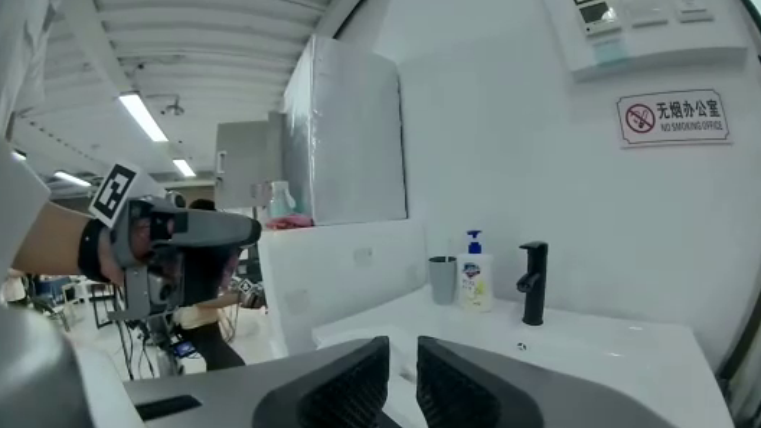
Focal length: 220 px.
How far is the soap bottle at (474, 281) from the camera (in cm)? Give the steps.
Actual size ≈ 19.7 cm
Opposite edges: (474, 231), (474, 310)
Apparent size = 310 - 231 = 79 px
Depth = focal length × actual size / apparent size = 220 × 19.7 / 79 = 54.9 cm
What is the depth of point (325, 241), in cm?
55.1
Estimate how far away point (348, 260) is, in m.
0.59
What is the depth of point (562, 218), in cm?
44.5
